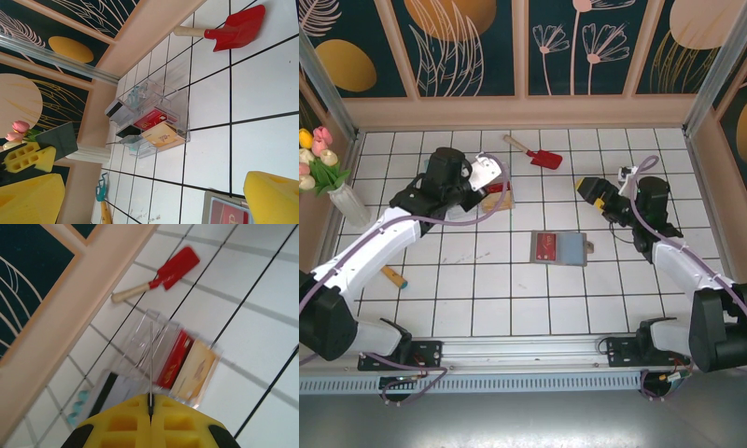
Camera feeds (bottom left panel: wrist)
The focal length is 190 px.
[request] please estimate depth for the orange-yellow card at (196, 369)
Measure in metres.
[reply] 0.27 metres
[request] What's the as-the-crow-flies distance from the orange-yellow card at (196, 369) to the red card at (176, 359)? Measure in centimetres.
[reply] 3 centimetres
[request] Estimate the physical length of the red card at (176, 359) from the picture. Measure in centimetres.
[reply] 8 centimetres
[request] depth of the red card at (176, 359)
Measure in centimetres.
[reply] 27 centimetres
